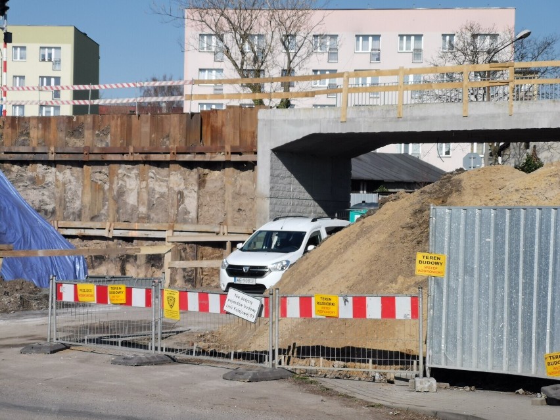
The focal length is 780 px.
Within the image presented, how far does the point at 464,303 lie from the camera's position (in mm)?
9141

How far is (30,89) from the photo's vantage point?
26203 millimetres

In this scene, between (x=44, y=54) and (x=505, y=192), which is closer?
(x=505, y=192)

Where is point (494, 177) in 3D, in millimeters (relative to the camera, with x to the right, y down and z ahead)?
(3737, -572, 13633)

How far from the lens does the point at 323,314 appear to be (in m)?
9.77

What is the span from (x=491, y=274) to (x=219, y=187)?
14048mm

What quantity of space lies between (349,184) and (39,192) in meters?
9.82

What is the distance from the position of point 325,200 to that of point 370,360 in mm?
13582

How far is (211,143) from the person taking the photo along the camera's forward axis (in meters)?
22.4

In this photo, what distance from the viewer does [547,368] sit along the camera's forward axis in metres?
8.49

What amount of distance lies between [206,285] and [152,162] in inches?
159

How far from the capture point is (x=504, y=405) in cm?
849

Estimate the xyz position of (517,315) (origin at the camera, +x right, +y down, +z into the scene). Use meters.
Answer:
(2.67, 1.19, 8.81)

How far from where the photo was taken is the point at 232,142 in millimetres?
22062

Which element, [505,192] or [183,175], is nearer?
[505,192]

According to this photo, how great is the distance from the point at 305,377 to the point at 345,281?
2.76 metres

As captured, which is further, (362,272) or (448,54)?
(448,54)

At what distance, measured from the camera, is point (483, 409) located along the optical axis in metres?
8.21

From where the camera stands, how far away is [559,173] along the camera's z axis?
469 inches

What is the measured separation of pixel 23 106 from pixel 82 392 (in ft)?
180

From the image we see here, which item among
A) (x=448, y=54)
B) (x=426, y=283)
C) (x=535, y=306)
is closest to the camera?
(x=535, y=306)

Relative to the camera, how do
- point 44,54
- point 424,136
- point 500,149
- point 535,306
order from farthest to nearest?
point 44,54 → point 500,149 → point 424,136 → point 535,306

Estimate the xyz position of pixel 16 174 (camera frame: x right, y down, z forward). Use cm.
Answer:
(-841, -113, 2500)
